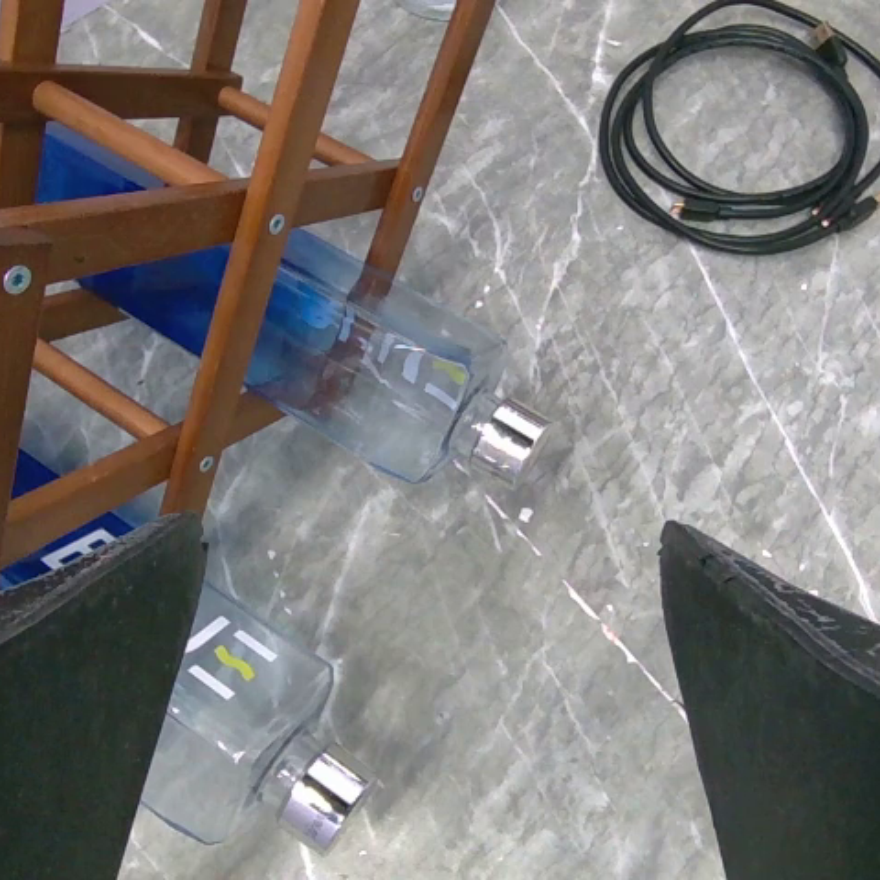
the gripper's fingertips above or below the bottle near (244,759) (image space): above
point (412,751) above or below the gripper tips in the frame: below
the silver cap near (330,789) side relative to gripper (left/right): left
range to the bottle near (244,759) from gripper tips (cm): 16.4
